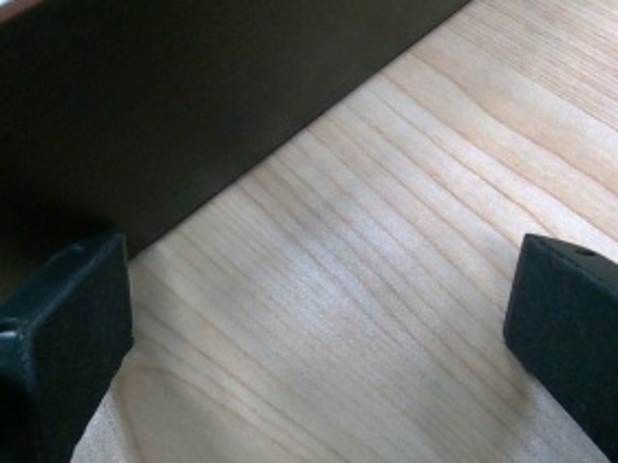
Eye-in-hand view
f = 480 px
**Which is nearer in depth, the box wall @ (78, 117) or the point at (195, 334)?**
The box wall @ (78, 117).

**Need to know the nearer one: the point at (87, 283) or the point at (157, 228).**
The point at (87, 283).

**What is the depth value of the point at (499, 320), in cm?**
10.5 cm.

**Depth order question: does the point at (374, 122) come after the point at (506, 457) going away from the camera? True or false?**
True.

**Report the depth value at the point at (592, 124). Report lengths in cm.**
13.4 cm.

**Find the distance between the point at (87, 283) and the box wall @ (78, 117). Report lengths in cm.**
2.4 cm.

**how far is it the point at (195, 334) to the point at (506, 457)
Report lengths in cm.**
6.5 cm.

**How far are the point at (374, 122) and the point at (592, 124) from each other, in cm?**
5.8 cm.

